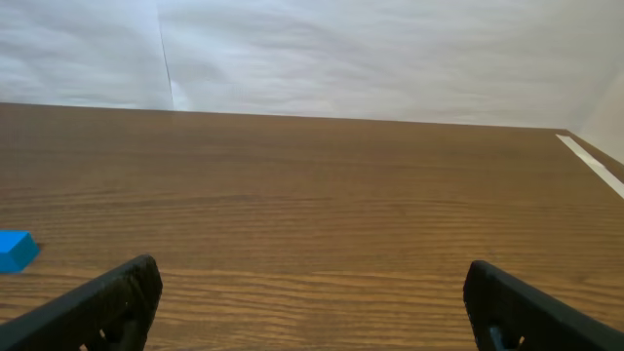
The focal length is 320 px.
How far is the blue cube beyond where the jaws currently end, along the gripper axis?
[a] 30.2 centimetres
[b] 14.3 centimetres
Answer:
[b]
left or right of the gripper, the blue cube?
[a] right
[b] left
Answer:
[b]
